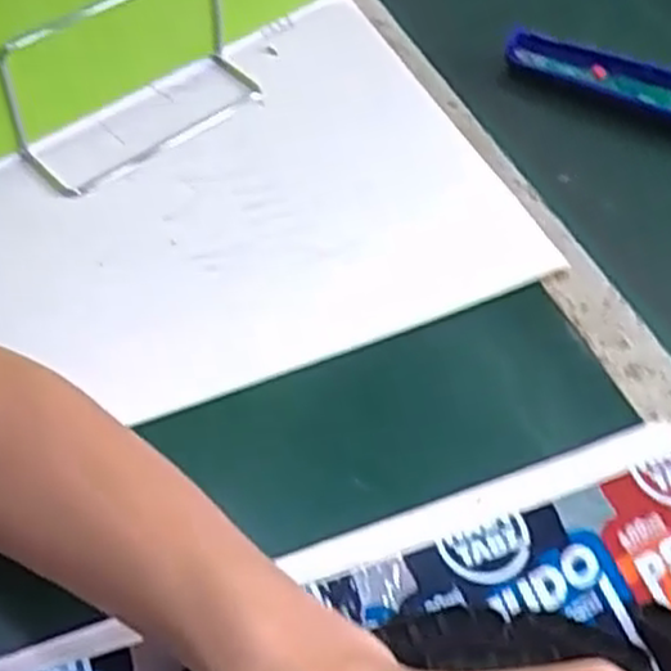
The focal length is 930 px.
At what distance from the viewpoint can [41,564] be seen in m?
0.36

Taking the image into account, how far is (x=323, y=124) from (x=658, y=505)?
0.30 metres

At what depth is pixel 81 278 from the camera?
1.684 feet

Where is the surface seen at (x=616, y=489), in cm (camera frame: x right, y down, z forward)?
(12.5, 6.9, 42.1)

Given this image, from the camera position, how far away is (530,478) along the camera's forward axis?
0.43 meters

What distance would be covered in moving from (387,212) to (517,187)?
87 mm

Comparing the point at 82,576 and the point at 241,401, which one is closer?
the point at 82,576

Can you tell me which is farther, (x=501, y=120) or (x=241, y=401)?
(x=501, y=120)

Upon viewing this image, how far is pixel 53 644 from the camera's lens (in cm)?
38.0

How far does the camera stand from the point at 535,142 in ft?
2.02

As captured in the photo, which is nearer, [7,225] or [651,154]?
[7,225]

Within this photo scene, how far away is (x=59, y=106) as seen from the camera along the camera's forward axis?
0.64 meters

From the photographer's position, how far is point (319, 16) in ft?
2.17

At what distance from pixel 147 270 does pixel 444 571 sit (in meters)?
0.23

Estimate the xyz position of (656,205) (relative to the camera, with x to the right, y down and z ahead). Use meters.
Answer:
(0.193, -0.079, 0.566)

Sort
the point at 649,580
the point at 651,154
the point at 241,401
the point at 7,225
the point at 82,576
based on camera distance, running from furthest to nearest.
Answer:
the point at 651,154
the point at 7,225
the point at 241,401
the point at 649,580
the point at 82,576

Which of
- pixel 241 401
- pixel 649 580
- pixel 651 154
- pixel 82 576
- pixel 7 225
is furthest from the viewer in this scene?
pixel 651 154

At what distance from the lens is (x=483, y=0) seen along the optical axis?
0.85m

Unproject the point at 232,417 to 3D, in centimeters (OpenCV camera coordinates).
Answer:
(-5.1, 4.0, 45.7)

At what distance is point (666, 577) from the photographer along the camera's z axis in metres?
0.40

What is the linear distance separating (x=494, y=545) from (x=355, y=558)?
6.1 centimetres

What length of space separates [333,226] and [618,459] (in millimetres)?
198

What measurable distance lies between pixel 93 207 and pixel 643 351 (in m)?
0.32
